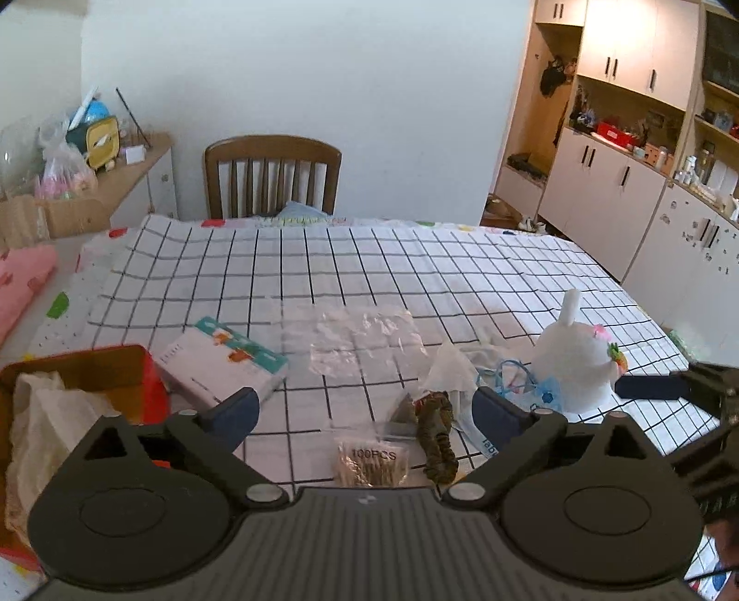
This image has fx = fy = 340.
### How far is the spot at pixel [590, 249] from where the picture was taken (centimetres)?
205.3 centimetres

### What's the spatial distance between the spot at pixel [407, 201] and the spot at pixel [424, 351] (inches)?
42.9 inches

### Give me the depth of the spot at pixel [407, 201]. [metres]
1.345 metres

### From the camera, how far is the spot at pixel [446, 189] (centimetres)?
135.2 centimetres

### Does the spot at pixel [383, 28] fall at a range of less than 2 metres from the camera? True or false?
True

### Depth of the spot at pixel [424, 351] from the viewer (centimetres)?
36.9 centimetres

